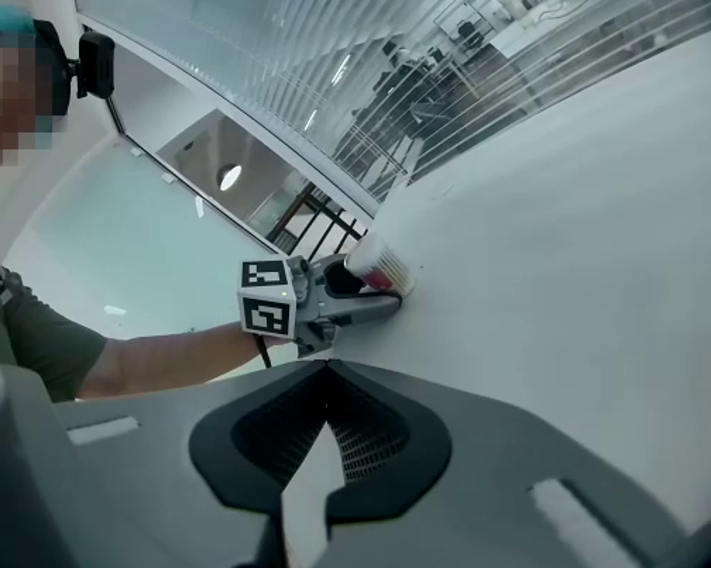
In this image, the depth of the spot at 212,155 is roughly 101 in.
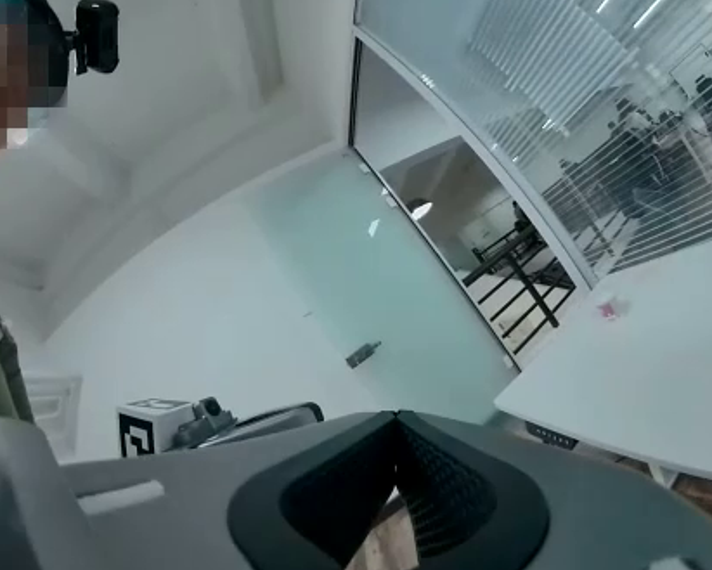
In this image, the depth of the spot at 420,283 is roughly 67 in.
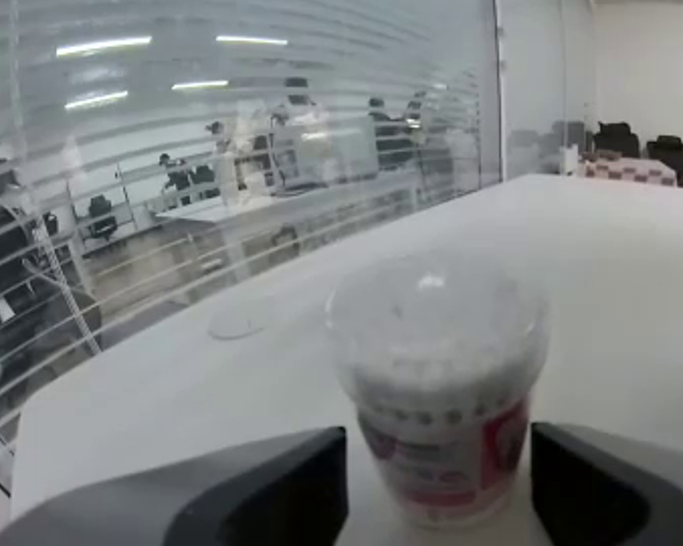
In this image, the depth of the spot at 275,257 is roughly 15 in.
